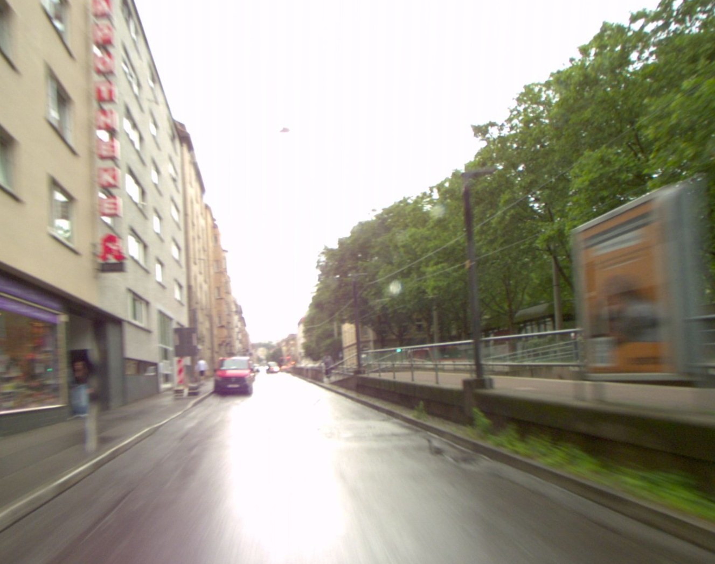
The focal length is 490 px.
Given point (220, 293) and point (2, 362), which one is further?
point (220, 293)

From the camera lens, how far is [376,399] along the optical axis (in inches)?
662

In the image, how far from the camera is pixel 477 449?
28.0 feet

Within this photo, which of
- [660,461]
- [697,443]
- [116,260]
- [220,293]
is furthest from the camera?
[220,293]

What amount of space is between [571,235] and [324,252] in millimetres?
56147

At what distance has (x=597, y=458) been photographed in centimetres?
594

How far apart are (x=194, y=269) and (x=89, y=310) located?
2558cm

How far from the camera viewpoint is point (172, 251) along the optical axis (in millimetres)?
28366

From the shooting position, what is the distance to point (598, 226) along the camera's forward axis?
24887 millimetres

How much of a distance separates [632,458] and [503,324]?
4777 cm

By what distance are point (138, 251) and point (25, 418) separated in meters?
13.2

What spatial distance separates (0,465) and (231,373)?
16517 mm

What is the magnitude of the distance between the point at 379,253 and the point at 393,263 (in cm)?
270

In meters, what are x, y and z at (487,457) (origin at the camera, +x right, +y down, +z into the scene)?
(2.01, 2.88, 8.27)

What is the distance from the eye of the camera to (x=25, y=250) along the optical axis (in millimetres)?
9098

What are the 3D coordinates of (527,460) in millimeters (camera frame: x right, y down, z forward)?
(2352, 2619, 7496)

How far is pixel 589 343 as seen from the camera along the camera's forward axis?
648 cm

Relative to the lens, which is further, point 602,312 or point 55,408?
point 55,408

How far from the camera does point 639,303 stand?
5.78 meters

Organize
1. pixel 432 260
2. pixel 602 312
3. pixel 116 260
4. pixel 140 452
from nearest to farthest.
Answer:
pixel 602 312, pixel 140 452, pixel 116 260, pixel 432 260

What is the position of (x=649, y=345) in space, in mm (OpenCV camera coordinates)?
(2811, 696, 5645)

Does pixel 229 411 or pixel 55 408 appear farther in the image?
pixel 229 411

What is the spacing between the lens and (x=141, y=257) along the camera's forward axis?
2097 cm
